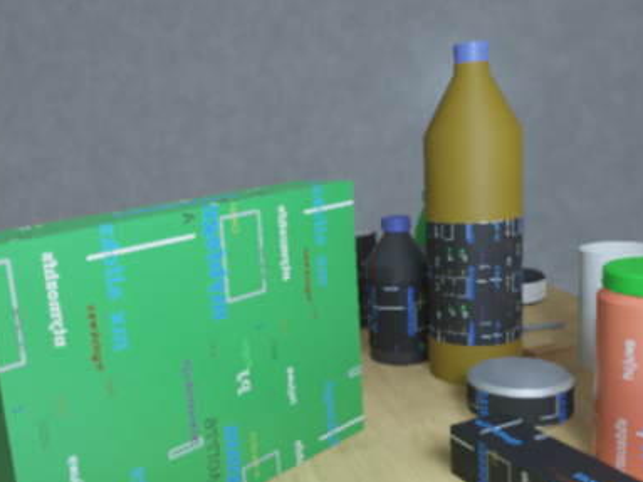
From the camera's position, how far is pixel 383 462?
0.534 metres

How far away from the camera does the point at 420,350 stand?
0.739 meters

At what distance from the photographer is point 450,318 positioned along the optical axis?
67.1 cm

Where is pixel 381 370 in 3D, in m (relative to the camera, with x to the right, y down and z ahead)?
(0.061, 0.133, 0.728)

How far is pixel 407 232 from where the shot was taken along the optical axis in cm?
73.8

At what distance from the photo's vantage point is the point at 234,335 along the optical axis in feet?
1.559

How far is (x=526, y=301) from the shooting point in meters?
0.927

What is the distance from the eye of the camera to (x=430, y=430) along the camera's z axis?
23.03 inches

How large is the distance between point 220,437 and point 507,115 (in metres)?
0.379

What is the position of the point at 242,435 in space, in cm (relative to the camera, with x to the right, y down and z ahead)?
(-5.5, 13.7, 48.7)

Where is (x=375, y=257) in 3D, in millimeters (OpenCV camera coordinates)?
(54, 18, 736)

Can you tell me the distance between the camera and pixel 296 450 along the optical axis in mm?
530

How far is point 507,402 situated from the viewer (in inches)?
22.62
